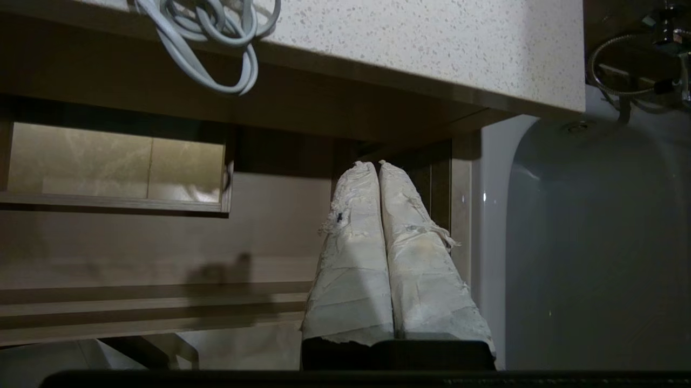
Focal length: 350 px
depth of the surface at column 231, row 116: 20.7 inches.
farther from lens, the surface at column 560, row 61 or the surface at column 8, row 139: The surface at column 8, row 139.
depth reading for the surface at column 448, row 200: 25.4 inches.
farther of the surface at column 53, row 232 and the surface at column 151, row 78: The surface at column 53, row 232.
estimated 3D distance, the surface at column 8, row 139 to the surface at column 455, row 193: 32.5 inches.
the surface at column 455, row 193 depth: 25.2 inches.
